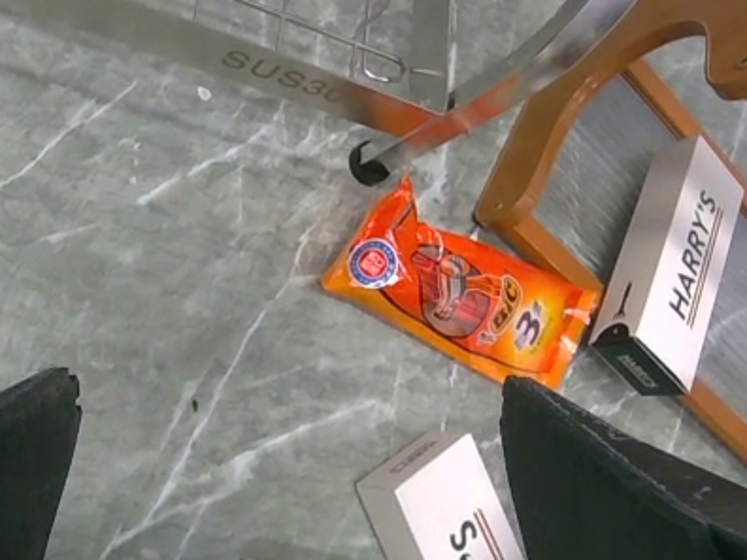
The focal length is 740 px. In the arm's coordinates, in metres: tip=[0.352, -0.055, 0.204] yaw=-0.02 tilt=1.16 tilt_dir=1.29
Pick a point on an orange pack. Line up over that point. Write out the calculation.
Orange pack: pixel (500, 315)
Going straight down, the gripper lands at: (69, 422)
Offset right in the picture ≈ 0.216 m
Offset up in the picture ≈ 0.064 m
Picture right, in the arm's axes = (cos(yaw), sin(yaw)) = (cos(-0.02), sin(-0.02)) = (1.000, -0.020)
Picture up, in the arm's axes = (-sin(yaw), cos(yaw)) = (0.020, 1.000)
Move = offset right × picture right + offset up × picture up = 0.216 × (1.000, -0.020) + 0.064 × (0.020, 1.000) = (0.217, 0.060) m
New position = tip + move = (0.352, -0.055) + (0.217, 0.060) = (0.569, 0.005) m
Length of the move = √(0.217² + 0.060²) = 0.225 m
Lined up already (within 0.02 m)? 0.225 ≥ 0.02, so no
